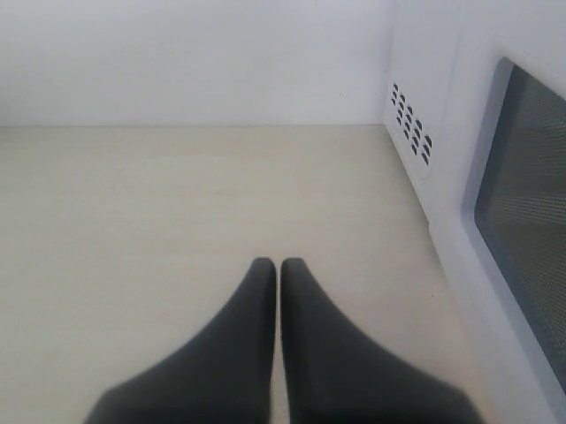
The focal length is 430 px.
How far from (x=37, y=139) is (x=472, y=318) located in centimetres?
62.0

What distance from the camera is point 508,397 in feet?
0.871

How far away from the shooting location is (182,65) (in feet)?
2.003

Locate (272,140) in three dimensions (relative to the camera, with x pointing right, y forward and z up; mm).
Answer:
(-12, 634, 75)

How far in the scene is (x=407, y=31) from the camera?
0.515 m

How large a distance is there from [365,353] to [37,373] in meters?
0.329

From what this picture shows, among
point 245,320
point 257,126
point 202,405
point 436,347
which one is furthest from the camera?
point 257,126

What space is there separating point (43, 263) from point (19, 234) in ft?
0.212

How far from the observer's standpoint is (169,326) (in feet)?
1.148

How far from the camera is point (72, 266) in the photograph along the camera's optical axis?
1.349 ft

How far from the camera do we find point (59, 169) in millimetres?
570

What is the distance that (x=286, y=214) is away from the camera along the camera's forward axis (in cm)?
47.8

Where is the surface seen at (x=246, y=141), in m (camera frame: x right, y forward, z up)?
(-0.051, 0.632, 0.074)

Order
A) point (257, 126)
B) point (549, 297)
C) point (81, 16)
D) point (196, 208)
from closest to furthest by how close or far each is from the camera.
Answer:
point (549, 297)
point (196, 208)
point (81, 16)
point (257, 126)

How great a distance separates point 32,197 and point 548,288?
0.519 meters

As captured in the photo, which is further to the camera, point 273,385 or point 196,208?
point 196,208

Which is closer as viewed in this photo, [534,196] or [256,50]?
[534,196]

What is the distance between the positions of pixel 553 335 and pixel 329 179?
1.080 feet

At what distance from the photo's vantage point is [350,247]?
0.428 meters

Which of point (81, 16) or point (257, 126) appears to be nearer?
point (81, 16)

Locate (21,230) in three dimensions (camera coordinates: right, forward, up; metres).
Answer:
(-0.272, 0.460, -0.040)

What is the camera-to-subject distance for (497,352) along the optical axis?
0.921 feet

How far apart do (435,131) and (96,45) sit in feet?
1.498
